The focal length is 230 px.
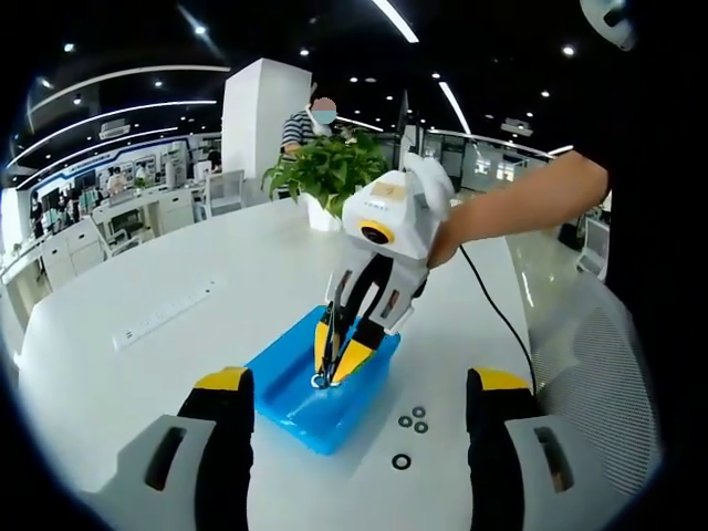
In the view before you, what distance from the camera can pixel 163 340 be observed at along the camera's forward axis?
27.0 centimetres

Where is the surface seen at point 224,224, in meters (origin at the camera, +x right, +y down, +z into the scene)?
(-0.553, -0.175, 0.838)

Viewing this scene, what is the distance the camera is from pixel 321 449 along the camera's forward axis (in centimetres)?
15.1

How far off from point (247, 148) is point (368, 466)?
3.487 m

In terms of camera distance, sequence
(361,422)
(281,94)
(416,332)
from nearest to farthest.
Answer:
(361,422), (416,332), (281,94)

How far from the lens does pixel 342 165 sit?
1.947 feet

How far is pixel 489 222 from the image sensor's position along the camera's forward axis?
8.94 inches

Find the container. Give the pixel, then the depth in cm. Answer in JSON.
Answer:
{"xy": [283, 404], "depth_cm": 22.2}

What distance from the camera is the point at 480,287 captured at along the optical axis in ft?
1.601

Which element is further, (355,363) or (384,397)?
(384,397)

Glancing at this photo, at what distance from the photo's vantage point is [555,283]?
2131 millimetres

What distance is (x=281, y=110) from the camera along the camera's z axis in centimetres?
270.1

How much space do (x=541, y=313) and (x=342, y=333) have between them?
223.3cm

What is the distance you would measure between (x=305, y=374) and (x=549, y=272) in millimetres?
3394

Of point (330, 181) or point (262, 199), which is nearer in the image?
point (330, 181)

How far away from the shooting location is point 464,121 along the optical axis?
4.496 m

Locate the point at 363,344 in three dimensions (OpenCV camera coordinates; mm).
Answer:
(4, 67, 194)

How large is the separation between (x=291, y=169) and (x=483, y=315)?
625 mm

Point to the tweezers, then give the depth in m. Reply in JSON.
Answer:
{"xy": [332, 337], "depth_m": 0.204}
